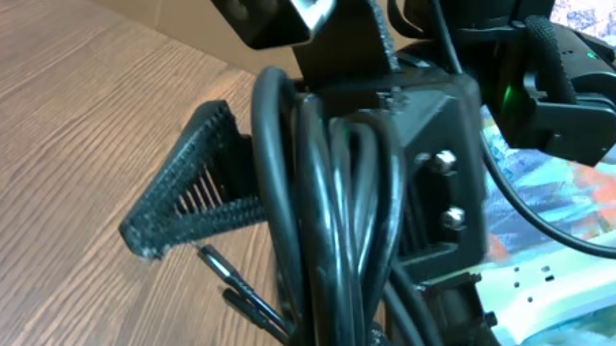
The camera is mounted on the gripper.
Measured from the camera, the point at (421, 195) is 14.4 centimeters away.
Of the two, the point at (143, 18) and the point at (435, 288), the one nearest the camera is the point at (435, 288).
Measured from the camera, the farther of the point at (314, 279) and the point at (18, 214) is the point at (18, 214).
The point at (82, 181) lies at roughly 56.6 centimeters from the camera.
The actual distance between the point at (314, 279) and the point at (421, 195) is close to 7.8 centimeters.
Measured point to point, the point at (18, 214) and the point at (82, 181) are 8.1 centimeters apart.
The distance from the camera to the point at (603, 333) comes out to 123.5 centimeters.
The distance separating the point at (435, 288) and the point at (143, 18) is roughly 75.9 centimeters.
